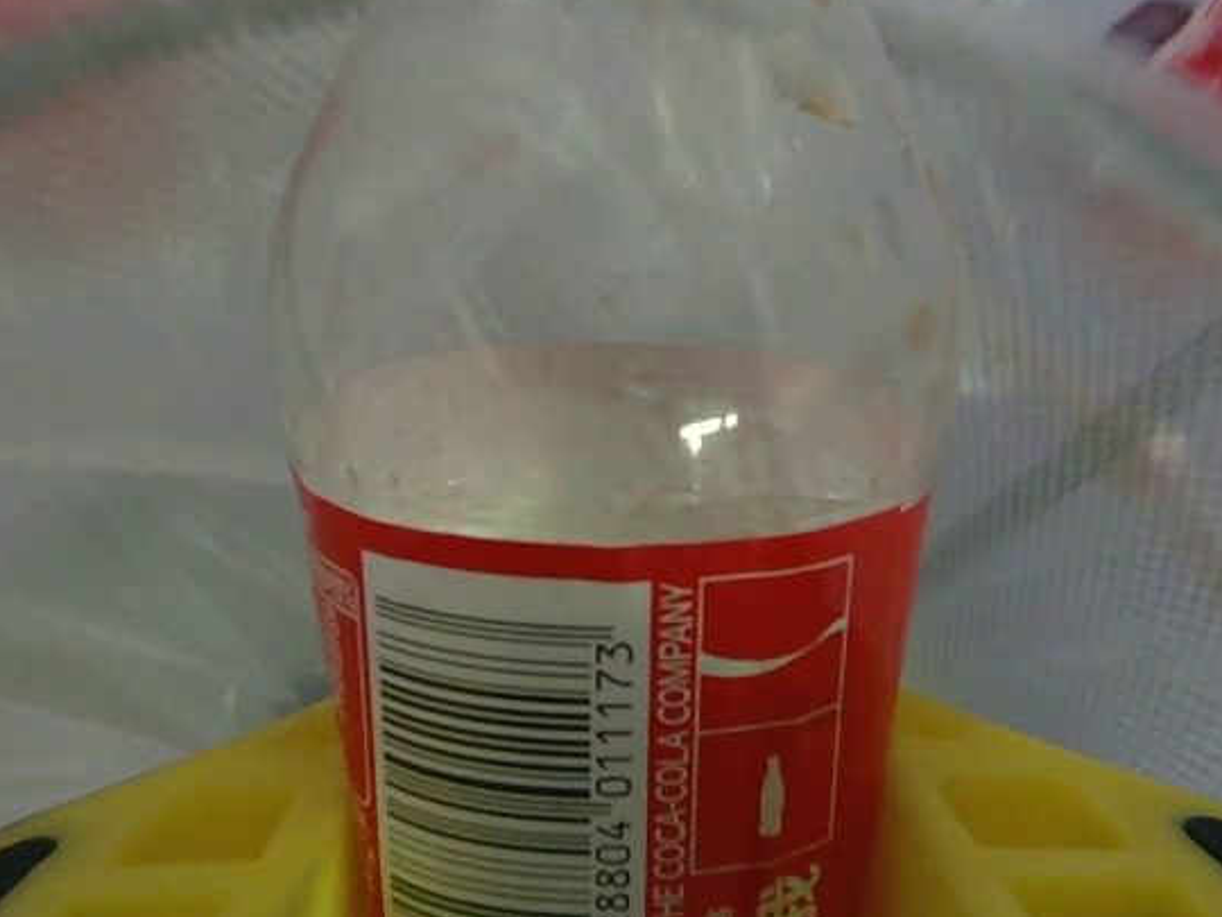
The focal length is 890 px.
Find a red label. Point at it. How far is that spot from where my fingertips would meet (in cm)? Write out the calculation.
Where the fingertips would meet: at (615, 734), depth ≈ 9.3 cm
Red label: at (605, 739), depth ≈ 5.4 cm
Ahead = object depth − fingertip depth = 5.4 − 9.3 = -3.9 cm
Right of the fingertips ≈ -0.1 cm
Down from the fingertips ≈ -1.5 cm
Total distance = √(ahead² + right² + down²) = √((-3.9)² + (-0.1)² + (-1.5)²) = 4.2 cm
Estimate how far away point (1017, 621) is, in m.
0.20
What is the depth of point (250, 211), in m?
0.15
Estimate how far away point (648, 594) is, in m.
0.05
